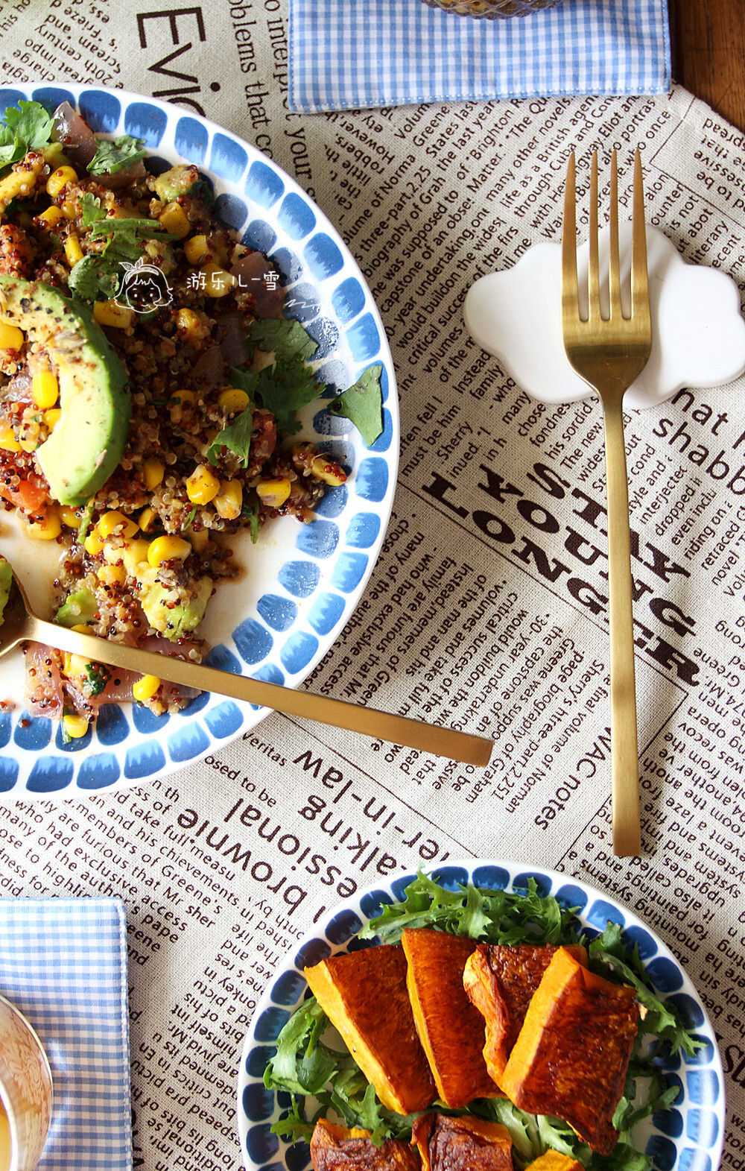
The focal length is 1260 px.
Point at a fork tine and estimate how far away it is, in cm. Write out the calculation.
Location: (638, 250)
Endpoints: (636, 151), (641, 324)
Apparent span = sqrt((641 - 636)^2 + (324 - 151)^2) = 173 px
True span: about 5.2 cm
Distance from the camera = focal length * true span / apparent span = 1260 * 5.2 / 173 = 37.9 cm
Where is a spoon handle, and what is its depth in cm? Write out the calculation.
Location: (270, 695)
Endpoints: (28, 633), (488, 756)
Apparent span = sqrt((488 - 28)^2 + (756 - 633)^2) = 476 px
True span: about 13.4 cm
Distance from the camera = focal length * true span / apparent span = 1260 * 13.4 / 476 = 35.5 cm
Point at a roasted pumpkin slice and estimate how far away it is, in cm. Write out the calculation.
Location: (574, 1050)
Endpoints: (568, 949), (574, 1130)
Apparent span = sqrt((574 - 568)^2 + (1130 - 949)^2) = 181 px
True span: about 4.9 cm
Distance from the camera = focal length * true span / apparent span = 1260 * 4.9 / 181 = 34.1 cm
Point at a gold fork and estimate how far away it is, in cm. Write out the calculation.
Location: (609, 379)
Endpoints: (597, 157), (632, 854)
Apparent span = sqrt((632 - 597)^2 + (854 - 157)^2) = 698 px
True span: about 21.1 cm
Distance from the camera = focal length * true span / apparent span = 1260 * 21.1 / 698 = 38.1 cm
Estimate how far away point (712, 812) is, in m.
0.39
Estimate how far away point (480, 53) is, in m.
0.40
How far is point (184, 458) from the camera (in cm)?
37.5
